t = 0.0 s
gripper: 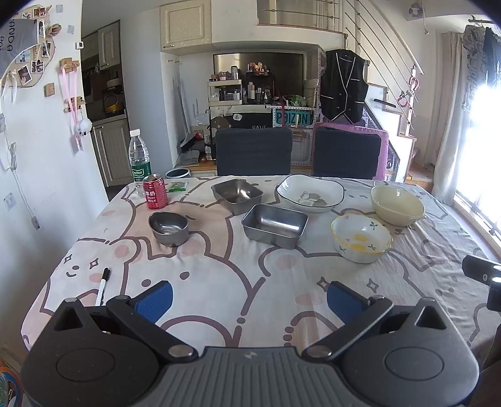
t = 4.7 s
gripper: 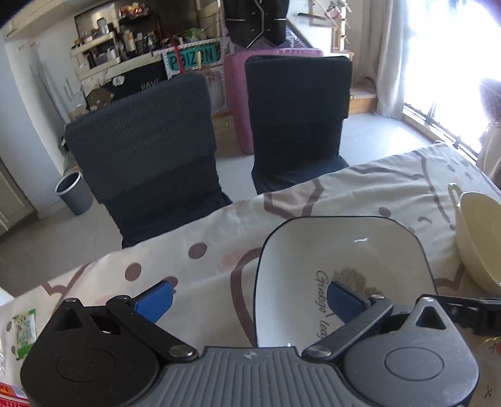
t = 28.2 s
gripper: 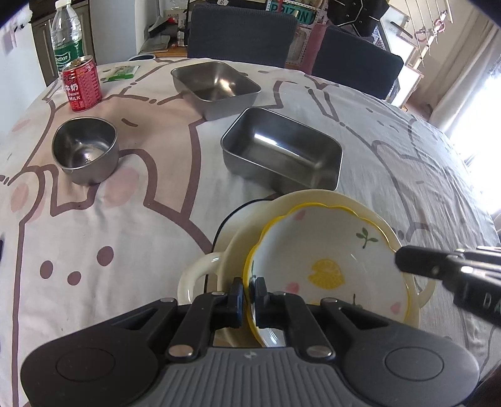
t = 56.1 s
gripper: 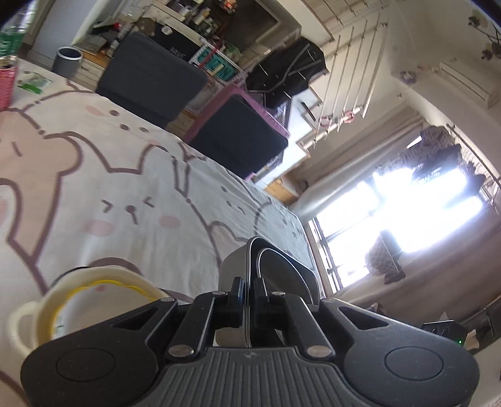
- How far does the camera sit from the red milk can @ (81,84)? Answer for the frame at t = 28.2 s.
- 25.9 cm
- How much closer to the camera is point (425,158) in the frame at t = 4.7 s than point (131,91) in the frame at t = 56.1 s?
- 33.0 cm
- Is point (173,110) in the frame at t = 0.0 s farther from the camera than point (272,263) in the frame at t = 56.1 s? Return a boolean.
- true
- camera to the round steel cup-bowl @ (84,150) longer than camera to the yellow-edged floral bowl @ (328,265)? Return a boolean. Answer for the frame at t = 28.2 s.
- true
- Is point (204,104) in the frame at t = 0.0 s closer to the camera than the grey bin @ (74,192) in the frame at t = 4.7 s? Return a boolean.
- false
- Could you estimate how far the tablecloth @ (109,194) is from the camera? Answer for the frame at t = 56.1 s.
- 34.0 cm
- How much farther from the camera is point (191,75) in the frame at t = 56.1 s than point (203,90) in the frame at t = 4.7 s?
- 22.0 cm
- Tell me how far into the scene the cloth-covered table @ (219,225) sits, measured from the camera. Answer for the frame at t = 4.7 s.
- 30.1 cm
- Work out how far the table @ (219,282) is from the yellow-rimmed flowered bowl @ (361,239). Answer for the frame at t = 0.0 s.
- 25.3 cm
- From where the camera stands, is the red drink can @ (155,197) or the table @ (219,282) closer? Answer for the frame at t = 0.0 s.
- the table
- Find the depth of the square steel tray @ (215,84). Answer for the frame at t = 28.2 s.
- 37.5 cm
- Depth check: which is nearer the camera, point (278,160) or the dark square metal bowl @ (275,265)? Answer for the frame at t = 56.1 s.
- the dark square metal bowl @ (275,265)
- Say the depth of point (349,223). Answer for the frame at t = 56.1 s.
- 284.7 cm
